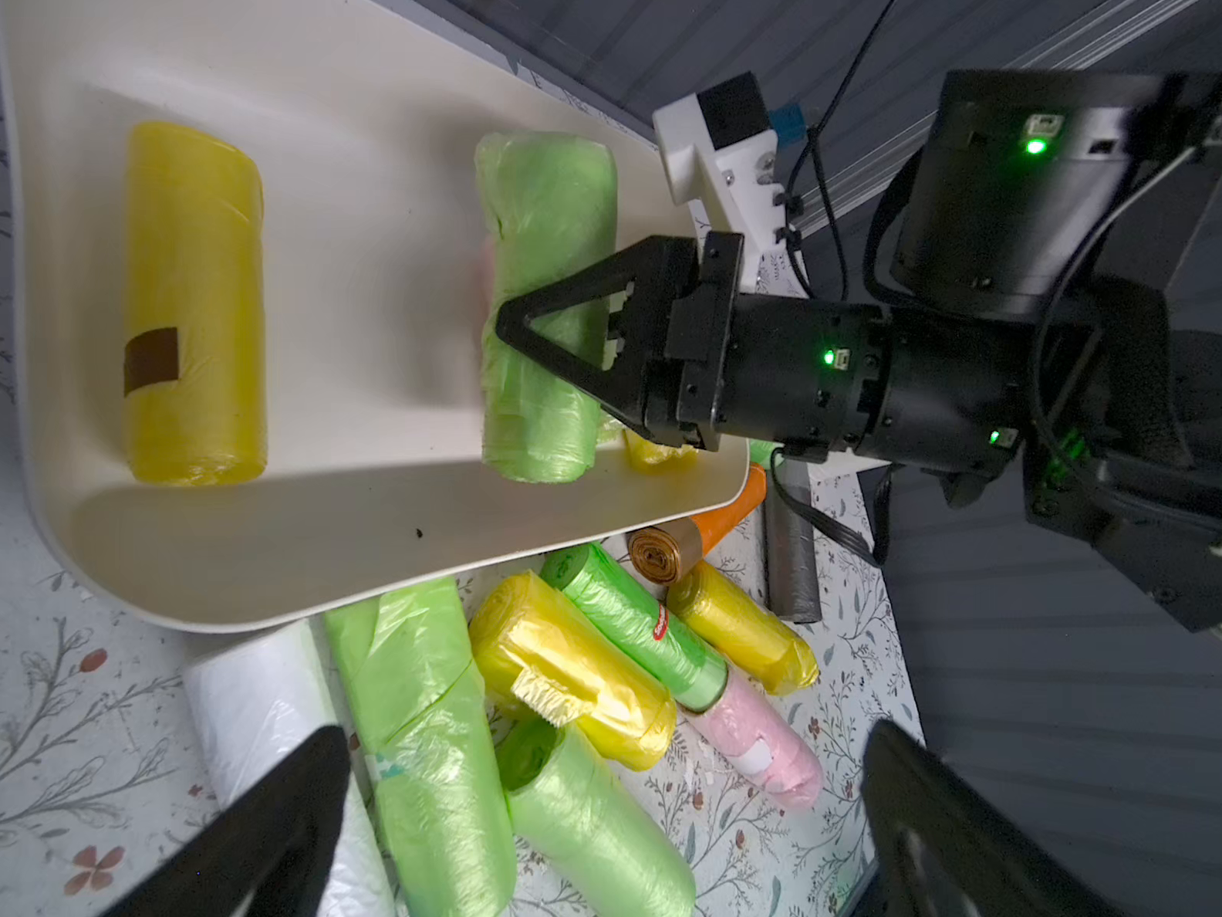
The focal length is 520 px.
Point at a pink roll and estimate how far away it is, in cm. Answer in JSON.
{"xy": [744, 727], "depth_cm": 35.2}
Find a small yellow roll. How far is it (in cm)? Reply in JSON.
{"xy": [707, 601], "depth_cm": 36.9}
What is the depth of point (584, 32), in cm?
46.1
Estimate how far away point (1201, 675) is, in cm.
50.8
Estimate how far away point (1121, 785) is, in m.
0.550
